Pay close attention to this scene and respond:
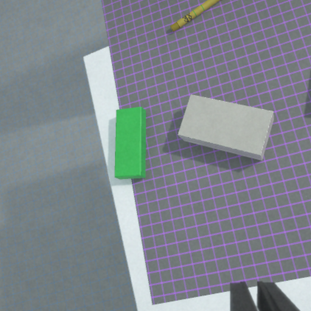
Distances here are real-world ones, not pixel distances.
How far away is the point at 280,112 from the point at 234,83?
78 millimetres

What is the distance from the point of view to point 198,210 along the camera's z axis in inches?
18.83

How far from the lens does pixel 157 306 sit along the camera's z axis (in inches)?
18.52

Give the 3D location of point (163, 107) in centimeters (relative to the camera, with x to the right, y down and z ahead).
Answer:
(1.3, -7.2, 52.8)

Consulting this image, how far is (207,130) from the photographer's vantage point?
0.46 m

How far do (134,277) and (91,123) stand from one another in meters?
1.20

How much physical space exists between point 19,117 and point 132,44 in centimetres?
135.0

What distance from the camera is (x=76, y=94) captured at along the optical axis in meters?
1.69

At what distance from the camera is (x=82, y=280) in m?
1.48

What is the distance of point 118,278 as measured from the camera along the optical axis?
1.43 m

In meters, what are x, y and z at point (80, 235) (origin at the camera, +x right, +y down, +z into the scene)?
(-0.314, 0.337, 1.523)

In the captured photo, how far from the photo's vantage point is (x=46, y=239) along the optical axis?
1.57 meters

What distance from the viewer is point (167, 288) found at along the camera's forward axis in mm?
470
